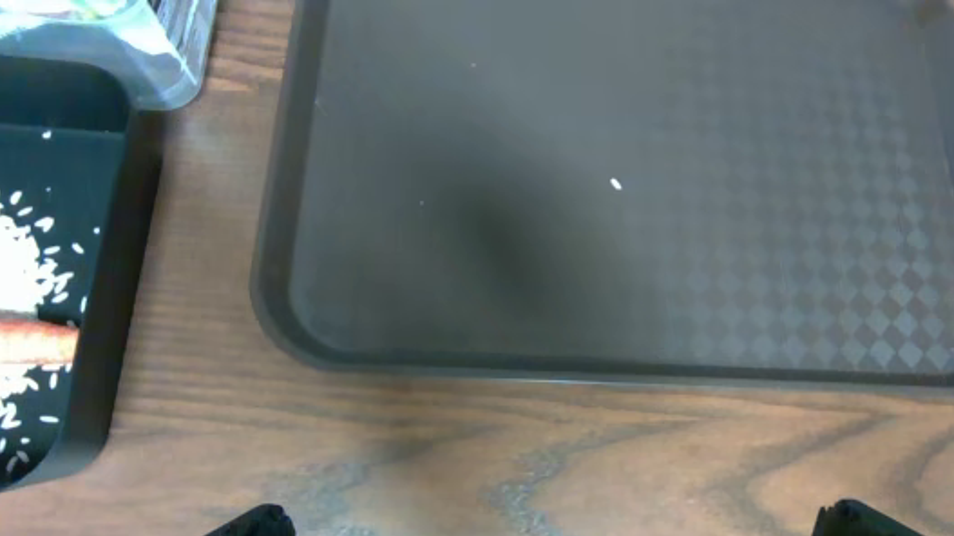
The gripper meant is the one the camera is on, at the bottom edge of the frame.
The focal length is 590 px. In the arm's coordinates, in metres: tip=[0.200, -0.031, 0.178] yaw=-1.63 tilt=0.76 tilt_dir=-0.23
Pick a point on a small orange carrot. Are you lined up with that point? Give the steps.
Small orange carrot: pixel (11, 341)
Spot straight below the gripper: (484, 513)
Error right in the image ~ -0.208 m
Error up in the image ~ 0.070 m
Image right, in the arm's axes = (cos(yaw), sin(yaw)) = (cos(-1.63), sin(-1.63)) = (-0.059, -0.998)
Image up, in the arm's axes = (-sin(yaw), cos(yaw)) = (0.998, -0.059)
Move = error right * image right + error up * image up = -0.208 * (-0.059, -0.998) + 0.070 * (0.998, -0.059) = (0.082, 0.203) m
Goal = tip + move = (0.200, -0.031) + (0.082, 0.203) = (0.282, 0.172) m
Length of the move = sqrt(0.082**2 + 0.203**2) = 0.219 m
Lined up (within 0.02 m)? 0.219 >= 0.02, so no
